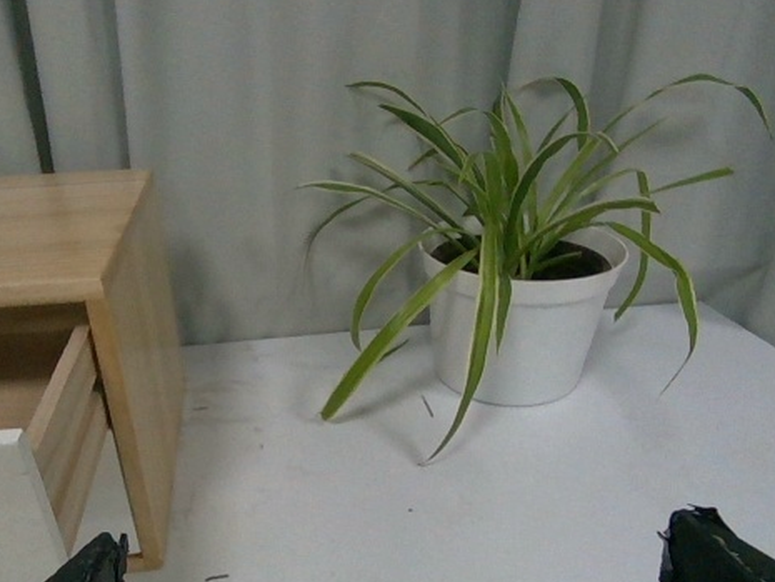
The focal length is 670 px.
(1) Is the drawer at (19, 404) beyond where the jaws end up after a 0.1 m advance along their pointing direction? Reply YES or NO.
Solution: YES.
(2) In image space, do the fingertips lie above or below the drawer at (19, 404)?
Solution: Below.
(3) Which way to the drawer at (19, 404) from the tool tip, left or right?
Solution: Left.
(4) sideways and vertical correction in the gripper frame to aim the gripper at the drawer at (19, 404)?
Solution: Left 0.175 m and down 0.127 m.
